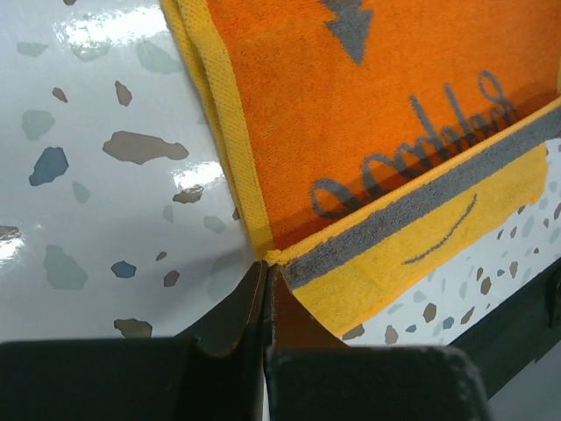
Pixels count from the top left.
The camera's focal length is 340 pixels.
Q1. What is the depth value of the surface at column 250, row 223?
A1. Roughly 16 cm

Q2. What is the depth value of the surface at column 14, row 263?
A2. Roughly 12 cm

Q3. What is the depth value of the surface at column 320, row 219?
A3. Roughly 18 cm

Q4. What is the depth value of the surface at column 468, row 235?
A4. Roughly 25 cm

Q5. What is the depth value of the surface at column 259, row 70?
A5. Roughly 14 cm

